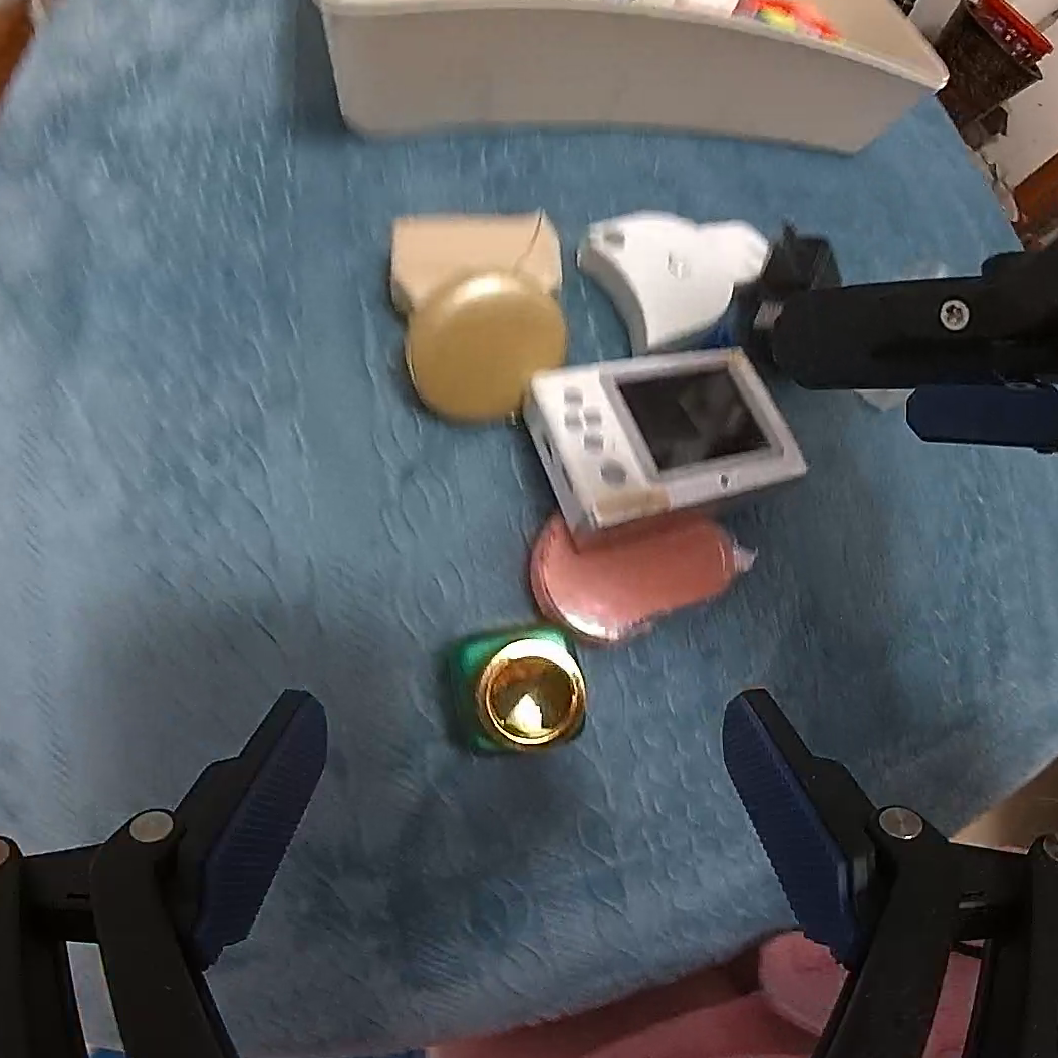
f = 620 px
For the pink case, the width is 3.2 cm.
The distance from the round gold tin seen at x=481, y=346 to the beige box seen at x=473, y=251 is 4.1 cm.
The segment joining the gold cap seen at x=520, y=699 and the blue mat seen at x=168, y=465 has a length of 13.7 cm.
